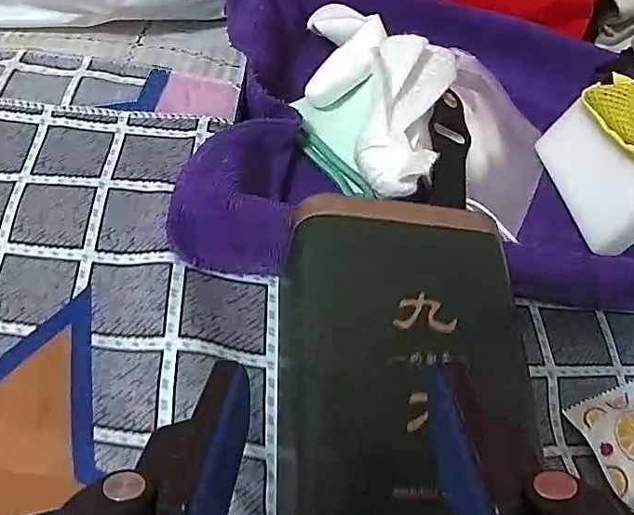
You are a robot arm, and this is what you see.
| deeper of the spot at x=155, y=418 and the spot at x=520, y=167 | the spot at x=520, y=167 |
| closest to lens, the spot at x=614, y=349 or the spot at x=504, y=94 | the spot at x=614, y=349 |
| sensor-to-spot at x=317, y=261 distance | 7.4 inches |
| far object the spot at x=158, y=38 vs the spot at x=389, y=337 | the spot at x=158, y=38 |
